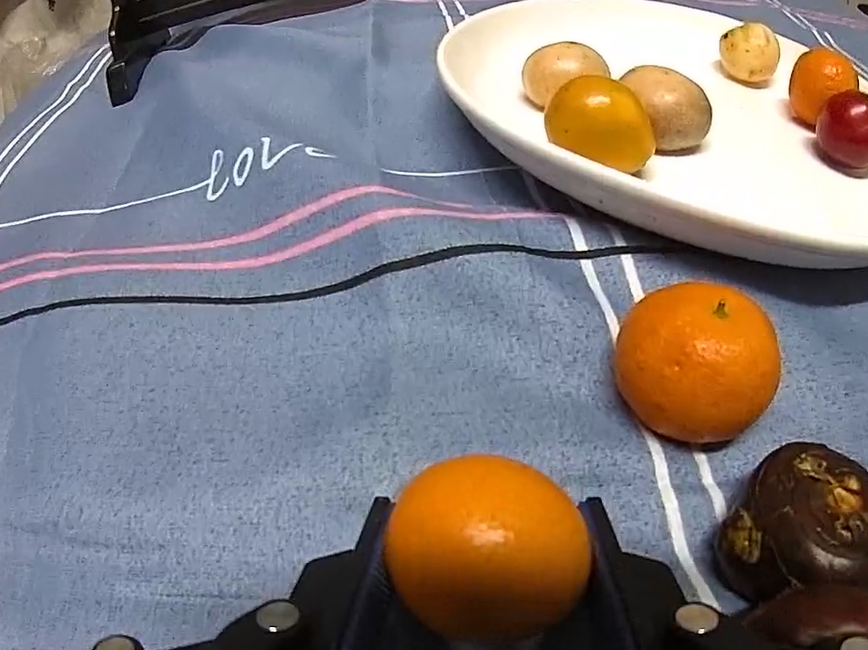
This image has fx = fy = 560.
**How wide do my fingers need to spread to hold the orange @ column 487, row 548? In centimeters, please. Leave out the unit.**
3.8

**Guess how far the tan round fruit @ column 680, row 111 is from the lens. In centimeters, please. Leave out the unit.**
20.2

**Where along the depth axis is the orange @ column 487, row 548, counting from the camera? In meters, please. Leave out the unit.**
0.090

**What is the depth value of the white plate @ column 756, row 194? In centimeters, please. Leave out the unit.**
20.4

